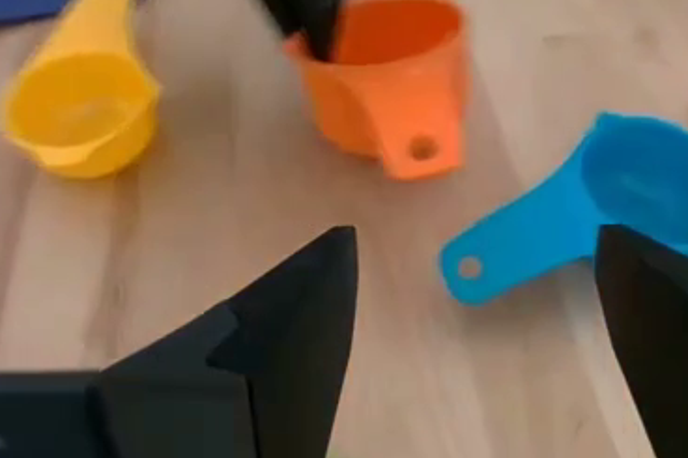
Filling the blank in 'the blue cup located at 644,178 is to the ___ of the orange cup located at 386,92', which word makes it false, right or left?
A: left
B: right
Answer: A
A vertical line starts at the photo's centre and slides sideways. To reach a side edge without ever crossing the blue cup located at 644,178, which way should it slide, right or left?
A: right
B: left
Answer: B
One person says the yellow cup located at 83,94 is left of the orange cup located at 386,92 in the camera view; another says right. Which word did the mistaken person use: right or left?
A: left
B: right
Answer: B
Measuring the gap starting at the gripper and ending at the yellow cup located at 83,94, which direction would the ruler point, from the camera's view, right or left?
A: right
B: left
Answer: B
